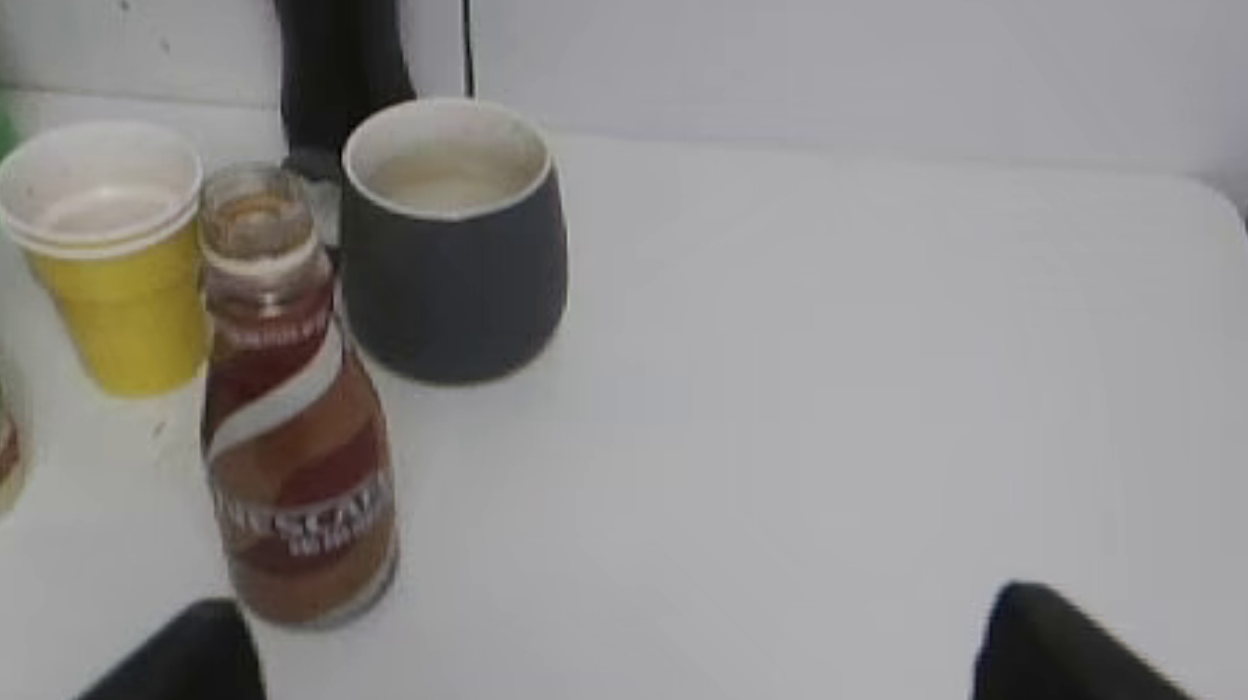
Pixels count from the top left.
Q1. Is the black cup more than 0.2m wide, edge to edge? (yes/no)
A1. no

